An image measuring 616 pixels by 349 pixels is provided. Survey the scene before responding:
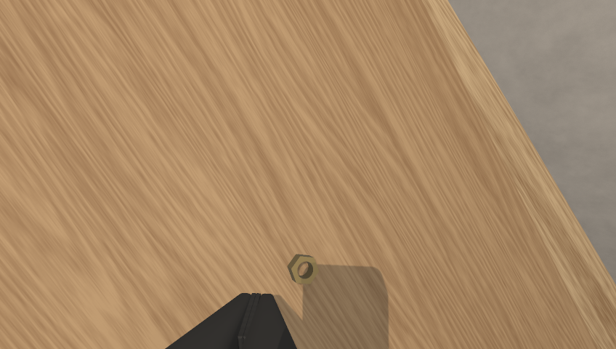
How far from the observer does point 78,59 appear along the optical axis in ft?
0.414

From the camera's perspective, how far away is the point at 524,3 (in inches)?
17.41

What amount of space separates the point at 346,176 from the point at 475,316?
0.128 m

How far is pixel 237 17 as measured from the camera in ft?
0.501

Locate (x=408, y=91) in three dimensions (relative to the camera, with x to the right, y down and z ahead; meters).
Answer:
(0.063, -0.052, 0.189)

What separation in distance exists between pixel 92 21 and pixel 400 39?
0.164 meters

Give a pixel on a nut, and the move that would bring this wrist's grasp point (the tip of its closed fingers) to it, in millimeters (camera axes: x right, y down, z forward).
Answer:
(309, 271), offset (23, -9, 21)

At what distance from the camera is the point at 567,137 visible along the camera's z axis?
0.517m

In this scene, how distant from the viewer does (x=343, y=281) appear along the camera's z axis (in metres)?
0.162

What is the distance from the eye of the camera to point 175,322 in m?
0.132

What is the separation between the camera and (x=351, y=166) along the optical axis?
0.170 m

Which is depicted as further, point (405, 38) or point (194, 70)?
point (405, 38)

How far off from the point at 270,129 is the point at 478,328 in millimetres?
182

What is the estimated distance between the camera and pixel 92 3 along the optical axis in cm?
13.0

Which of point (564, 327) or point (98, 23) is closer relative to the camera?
point (98, 23)

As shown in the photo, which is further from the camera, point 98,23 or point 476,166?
point 476,166

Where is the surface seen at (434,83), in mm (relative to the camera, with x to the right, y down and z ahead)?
(83, -60, 197)

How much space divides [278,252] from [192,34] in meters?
0.114
